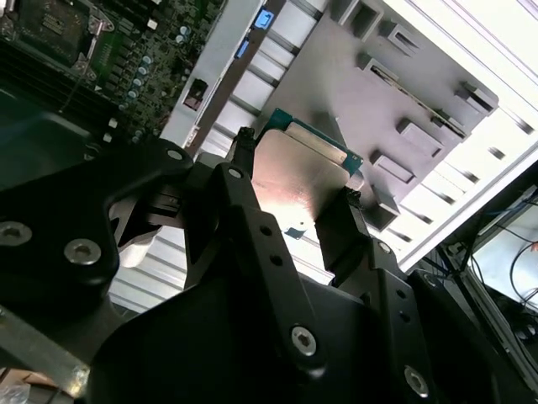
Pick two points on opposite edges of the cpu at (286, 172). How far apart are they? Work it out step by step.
Physical size ≈ 4.1 cm
Edge pixels: (253, 151), (331, 200)
Size in the image = √((331 - 253)² + (200 - 151)²) = 92 px
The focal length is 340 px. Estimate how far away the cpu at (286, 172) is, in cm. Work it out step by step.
Depth = focal length × physical size / size in the image = 340 × 4.1 / 92 = 15.2 cm
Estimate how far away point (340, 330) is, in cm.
7.7
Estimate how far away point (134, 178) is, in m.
0.089
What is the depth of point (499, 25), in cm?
33.3
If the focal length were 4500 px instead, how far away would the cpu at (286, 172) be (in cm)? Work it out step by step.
Depth = focal length × physical size / size in the image = 4500 × 4.1 / 92 = 200.5 cm
